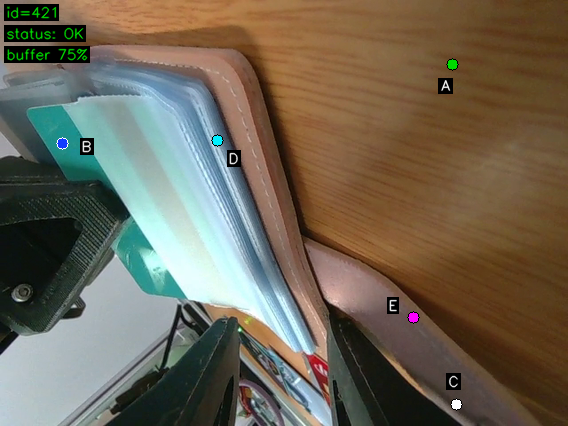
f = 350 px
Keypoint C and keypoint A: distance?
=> Best guess: 64 millimetres.
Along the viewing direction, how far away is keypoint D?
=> It's roughly 62 millimetres from the lens.
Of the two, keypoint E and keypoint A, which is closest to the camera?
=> Keypoint A is the nearer one.
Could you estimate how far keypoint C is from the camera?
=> About 66 millimetres.
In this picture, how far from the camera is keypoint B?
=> Close to 109 millimetres.
